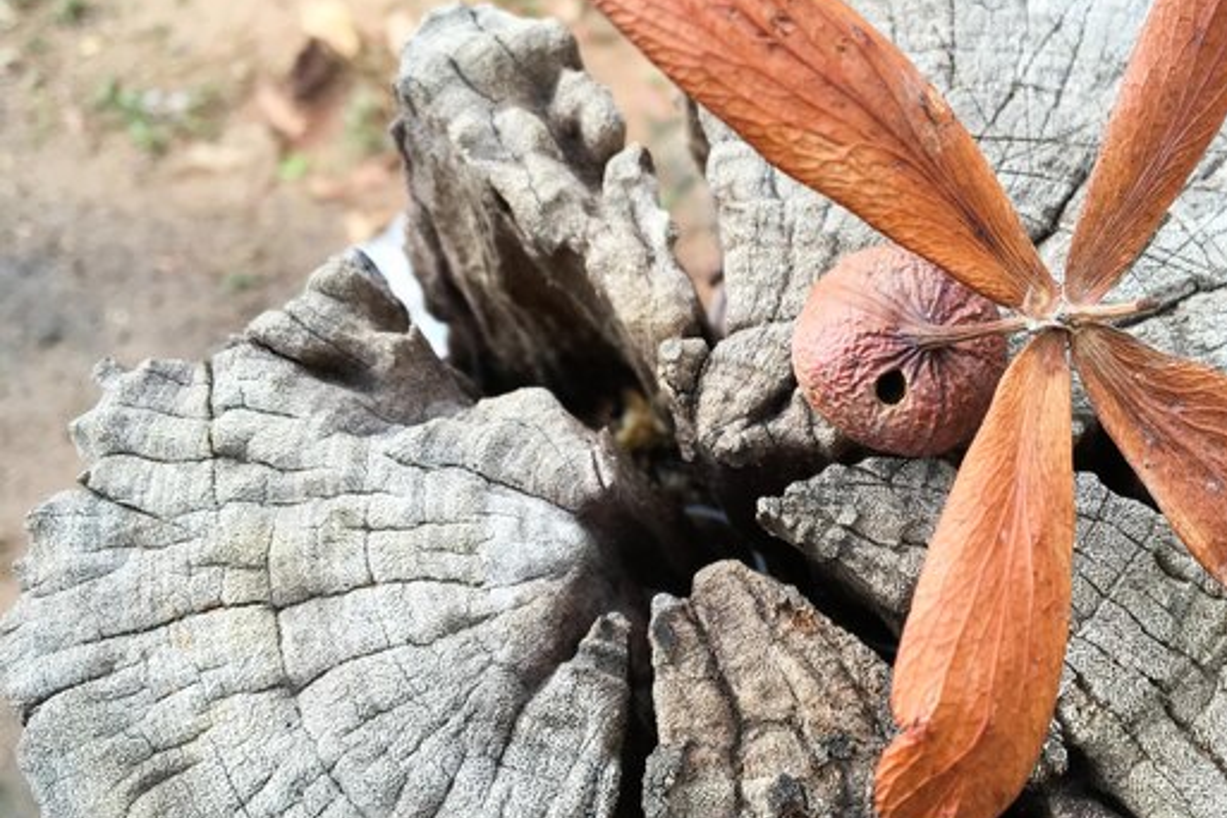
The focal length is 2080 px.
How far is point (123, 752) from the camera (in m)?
0.230
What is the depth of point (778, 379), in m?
0.250
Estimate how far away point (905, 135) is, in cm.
21.8
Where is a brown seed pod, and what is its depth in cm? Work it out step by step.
Location: (898, 352)
Endpoints: (816, 285), (979, 422)
Size in the image = sqrt((979 - 816)**2 + (422 - 285)**2) = 213 px
Physical size ~ 2.4 cm
Depth = focal length * physical size / size in the image = 2080 * 2.4 / 213 = 23.4 cm
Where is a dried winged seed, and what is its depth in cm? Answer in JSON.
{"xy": [778, 58], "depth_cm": 21.1}
